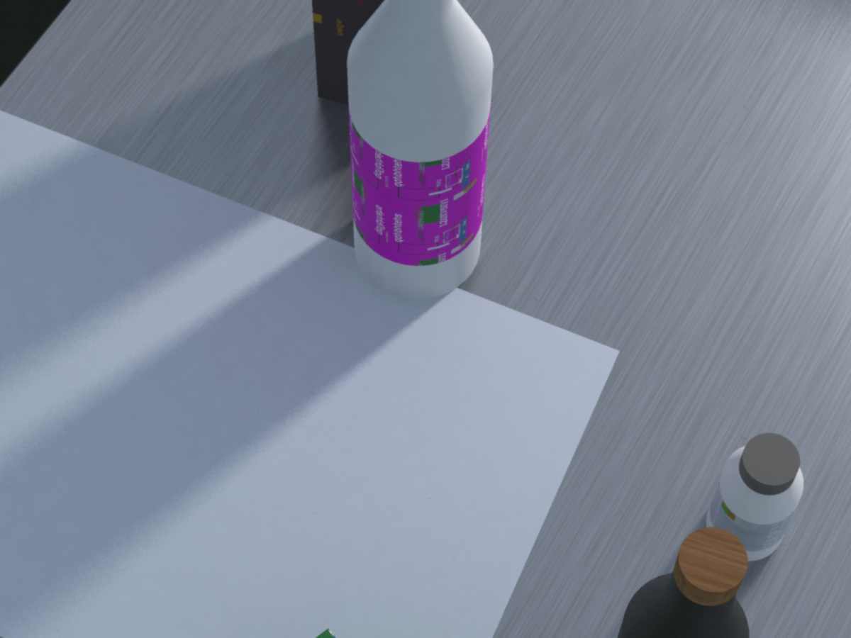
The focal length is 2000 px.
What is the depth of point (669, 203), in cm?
121.8
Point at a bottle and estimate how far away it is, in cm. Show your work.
Position in the image: (758, 493)
Edges: (720, 478), (794, 511)
Size in the image = sqrt((794 - 720)^2 + (511 - 478)^2) = 81 px
True size ≈ 4.3 cm
Distance = focal length * true size / size in the image = 2000 * 4.3 / 81 = 106.2 cm
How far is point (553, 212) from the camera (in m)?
1.214
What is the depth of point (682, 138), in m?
1.240
